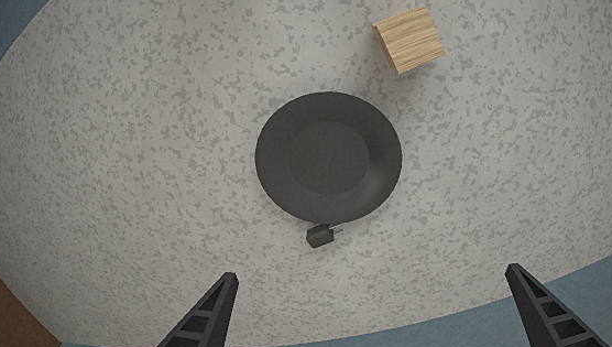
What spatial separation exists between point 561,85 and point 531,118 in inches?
2.63

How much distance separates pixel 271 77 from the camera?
0.33m

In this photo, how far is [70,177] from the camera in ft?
1.39

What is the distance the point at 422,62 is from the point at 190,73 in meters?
0.25

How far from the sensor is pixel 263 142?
0.35 metres

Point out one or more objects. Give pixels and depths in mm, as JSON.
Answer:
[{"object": "block", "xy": [408, 39], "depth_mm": 251}, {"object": "plate", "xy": [328, 158], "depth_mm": 367}, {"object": "plug", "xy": [321, 235], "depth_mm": 399}]

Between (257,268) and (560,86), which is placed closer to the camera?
(560,86)

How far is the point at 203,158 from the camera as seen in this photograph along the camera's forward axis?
38.6 centimetres

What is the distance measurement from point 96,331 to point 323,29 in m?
0.97

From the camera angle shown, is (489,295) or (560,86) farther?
(489,295)

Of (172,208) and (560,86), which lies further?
(172,208)

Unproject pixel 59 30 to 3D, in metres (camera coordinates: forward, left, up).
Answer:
(0.307, 0.355, 0.205)

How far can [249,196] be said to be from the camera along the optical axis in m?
0.41

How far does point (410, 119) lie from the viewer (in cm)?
33.9

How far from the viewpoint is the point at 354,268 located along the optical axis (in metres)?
0.46

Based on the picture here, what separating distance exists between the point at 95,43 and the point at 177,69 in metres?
0.14

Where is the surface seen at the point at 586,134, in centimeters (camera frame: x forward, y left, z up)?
(31.1, -40.4, 6.6)

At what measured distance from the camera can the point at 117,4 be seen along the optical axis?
294 mm
